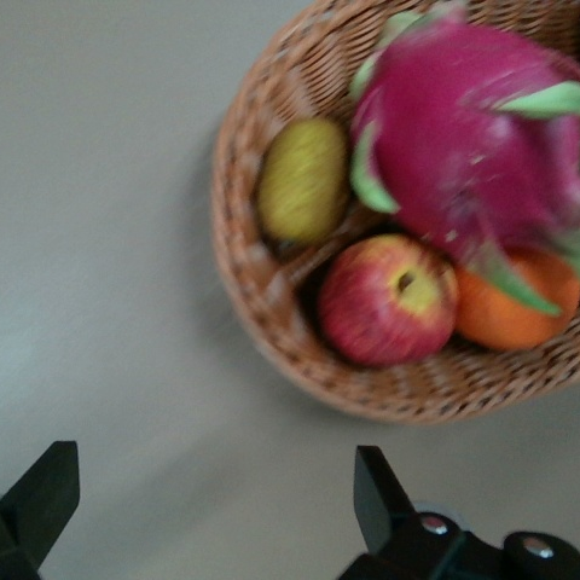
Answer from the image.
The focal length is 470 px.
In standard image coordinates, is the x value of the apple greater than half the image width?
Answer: yes
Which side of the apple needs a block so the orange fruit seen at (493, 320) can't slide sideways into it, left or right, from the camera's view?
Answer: right
